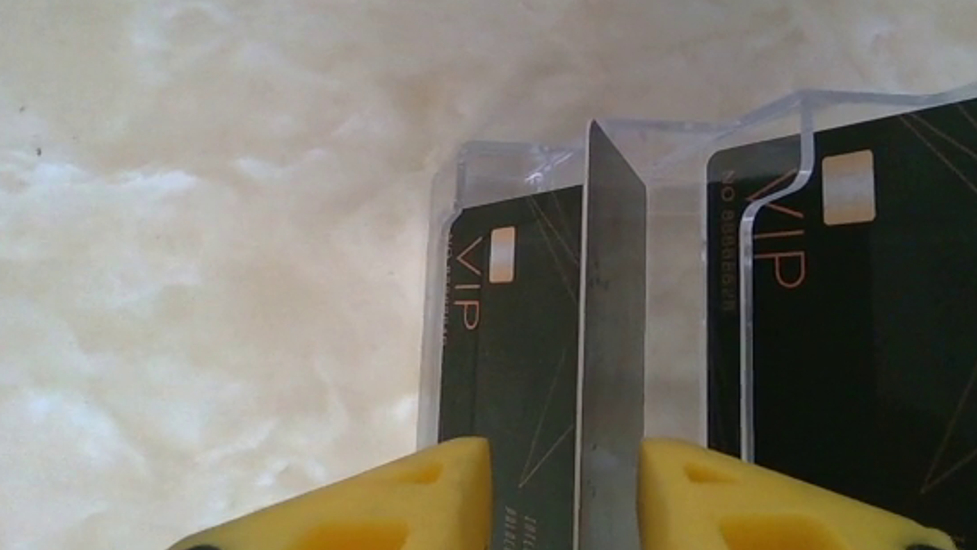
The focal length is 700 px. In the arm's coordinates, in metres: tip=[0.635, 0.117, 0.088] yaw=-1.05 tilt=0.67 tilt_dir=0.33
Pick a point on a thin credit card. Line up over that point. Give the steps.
Thin credit card: pixel (910, 351)
Where the gripper would land: (540, 444)
Error right in the image: about 0.047 m
Error up in the image: about 0.015 m
Image right, in the arm's axes = (cos(yaw), sin(yaw)) = (cos(-1.05), sin(-1.05)) = (0.498, -0.867)
Image up, in the arm's axes = (-sin(yaw), cos(yaw)) = (0.867, 0.498)
Move = error right * image right + error up * image up = 0.047 * (0.498, -0.867) + 0.015 * (0.867, 0.498) = (0.036, -0.033) m
Goal = tip + move = (0.635, 0.117) + (0.036, -0.033) = (0.671, 0.084) m
Distance to move = sqrt(0.036^2 + (-0.033)^2) = 0.049 m
Lined up before moving (within 0.02 m)? 0.049 >= 0.02, so no
